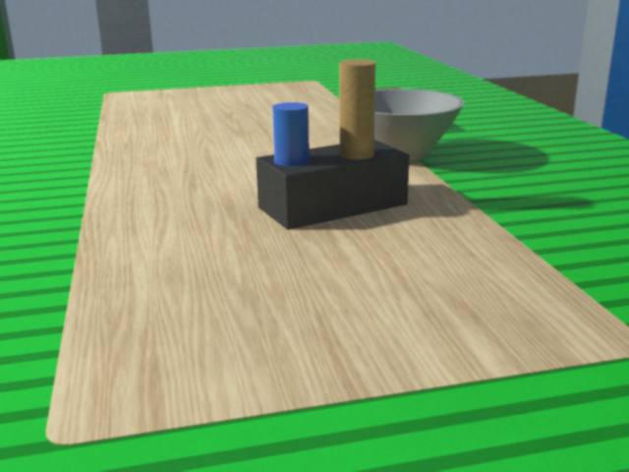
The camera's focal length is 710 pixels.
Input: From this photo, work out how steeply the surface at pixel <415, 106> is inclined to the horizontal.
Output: 60°.
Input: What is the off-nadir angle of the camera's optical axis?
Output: 67°.
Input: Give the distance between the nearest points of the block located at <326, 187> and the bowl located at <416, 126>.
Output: 3 centimetres.
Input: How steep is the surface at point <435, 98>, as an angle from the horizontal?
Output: 66°.
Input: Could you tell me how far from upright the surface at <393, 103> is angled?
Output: 29°.
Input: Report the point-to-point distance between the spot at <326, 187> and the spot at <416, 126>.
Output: 12 centimetres.
